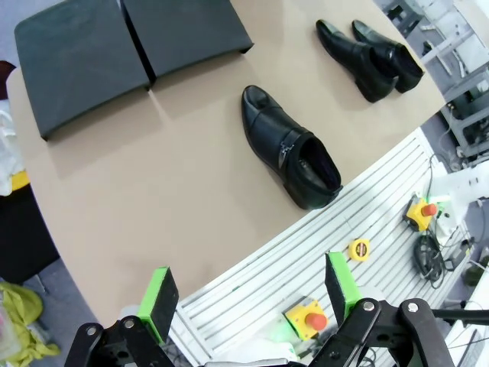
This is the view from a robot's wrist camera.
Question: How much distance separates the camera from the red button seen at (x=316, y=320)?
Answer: It's roughly 53.5 cm from the lens.

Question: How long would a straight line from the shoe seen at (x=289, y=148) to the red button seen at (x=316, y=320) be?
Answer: The distance is about 36.5 cm.

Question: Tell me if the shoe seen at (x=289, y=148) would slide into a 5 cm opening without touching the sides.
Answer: No.

